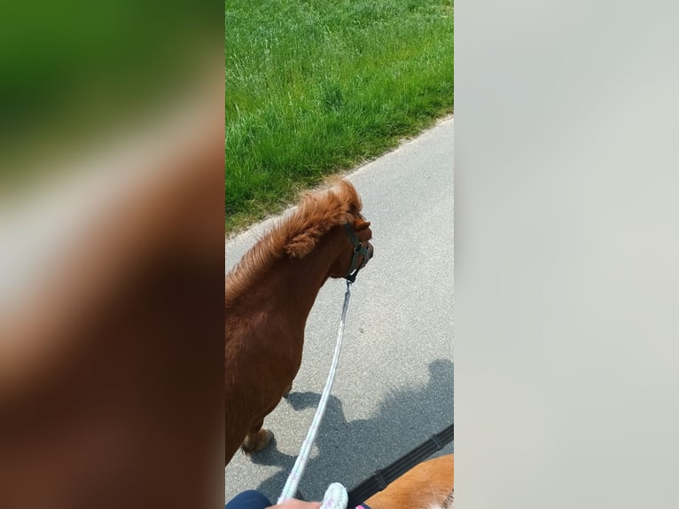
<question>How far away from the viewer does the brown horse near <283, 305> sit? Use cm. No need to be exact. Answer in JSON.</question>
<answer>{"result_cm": 269}</answer>
